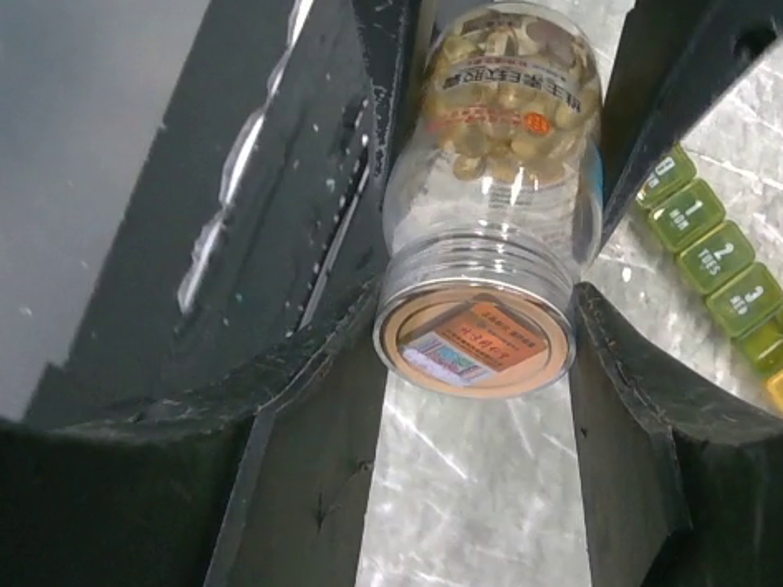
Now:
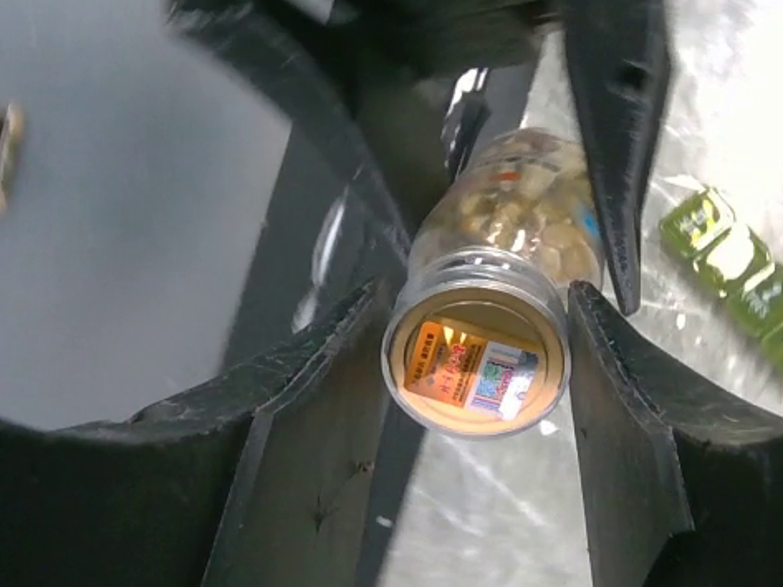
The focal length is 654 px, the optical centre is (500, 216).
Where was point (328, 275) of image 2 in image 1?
[238, 195]
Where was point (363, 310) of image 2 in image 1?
on the gripper
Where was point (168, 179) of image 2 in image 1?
[33, 62]
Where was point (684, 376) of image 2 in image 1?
on the gripper
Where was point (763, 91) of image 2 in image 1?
hidden
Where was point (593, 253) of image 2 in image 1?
moved
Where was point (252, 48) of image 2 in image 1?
moved
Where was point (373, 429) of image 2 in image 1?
on the gripper
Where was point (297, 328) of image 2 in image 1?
[197, 254]
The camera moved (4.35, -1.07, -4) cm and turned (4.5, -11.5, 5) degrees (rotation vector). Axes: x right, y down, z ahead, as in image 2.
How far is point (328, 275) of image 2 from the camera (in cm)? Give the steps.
In image 1: (238, 195)
Lens distortion: small
Without the rotation = (238, 195) rotated by (-4.5, 11.5, -5) degrees = (382, 262)
Disparity in x = 382 - 328 = 54 px
Pixels from centre = 382 - 500 = -118 px
Depth = (focal length * move right - pixels from centre * move ahead) / disparity = (654 * 4.35 - (-118) * (-4)) / 54 = (2844.9 - 472) / 54 = 2372.9 / 54 = 43.9 cm
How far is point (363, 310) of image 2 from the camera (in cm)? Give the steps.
In image 1: it moves with the camera, so can't triangulate
Estimated depth ≈ 12.5 cm
